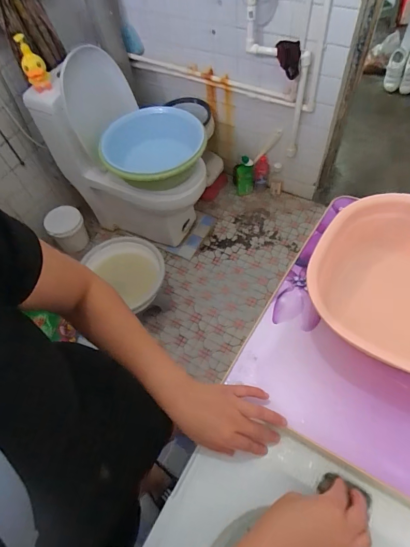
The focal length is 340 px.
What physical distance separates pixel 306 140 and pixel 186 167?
0.619 meters

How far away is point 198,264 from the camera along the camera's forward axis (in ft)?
5.594

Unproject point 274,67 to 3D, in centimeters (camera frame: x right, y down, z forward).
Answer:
(27.7, -82.8, 134.9)

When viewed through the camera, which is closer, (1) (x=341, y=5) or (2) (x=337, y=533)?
(2) (x=337, y=533)

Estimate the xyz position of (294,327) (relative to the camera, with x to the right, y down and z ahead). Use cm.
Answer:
(14.1, 8.5, 53.3)

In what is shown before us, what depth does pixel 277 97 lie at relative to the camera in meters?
1.455

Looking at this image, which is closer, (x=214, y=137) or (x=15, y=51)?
(x=15, y=51)

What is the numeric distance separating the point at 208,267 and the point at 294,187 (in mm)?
649

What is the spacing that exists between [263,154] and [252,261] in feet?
1.814

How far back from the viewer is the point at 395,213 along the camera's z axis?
20.75 inches

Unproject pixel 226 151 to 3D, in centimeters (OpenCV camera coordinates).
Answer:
(11.8, -67.1, 185.1)

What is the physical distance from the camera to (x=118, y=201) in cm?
177.3

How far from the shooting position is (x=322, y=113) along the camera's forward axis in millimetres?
1441

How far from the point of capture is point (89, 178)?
1.493 meters

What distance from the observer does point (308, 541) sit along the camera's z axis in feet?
1.087

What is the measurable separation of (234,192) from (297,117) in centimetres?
57.3

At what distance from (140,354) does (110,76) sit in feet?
4.273

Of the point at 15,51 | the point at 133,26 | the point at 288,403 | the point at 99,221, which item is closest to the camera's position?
the point at 288,403

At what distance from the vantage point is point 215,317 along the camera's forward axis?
1.550 m

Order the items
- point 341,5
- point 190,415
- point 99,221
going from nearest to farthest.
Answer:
point 190,415 < point 341,5 < point 99,221

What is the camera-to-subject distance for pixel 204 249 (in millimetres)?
1749

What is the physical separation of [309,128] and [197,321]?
1013mm

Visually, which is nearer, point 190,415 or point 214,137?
point 190,415
